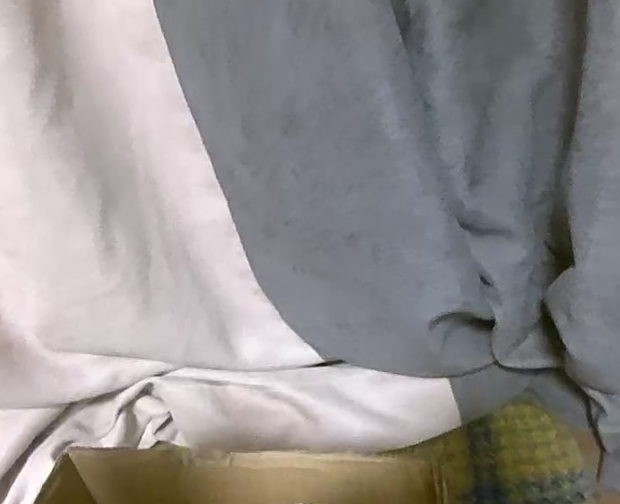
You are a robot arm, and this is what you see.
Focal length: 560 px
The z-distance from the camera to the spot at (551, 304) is 35.8 centimetres.
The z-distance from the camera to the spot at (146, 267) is 42.7 centimetres.
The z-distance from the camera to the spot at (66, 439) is 47.0 centimetres.
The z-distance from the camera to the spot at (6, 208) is 37.9 centimetres.
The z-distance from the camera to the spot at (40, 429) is 46.2 centimetres.
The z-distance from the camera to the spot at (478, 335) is 46.9 centimetres.
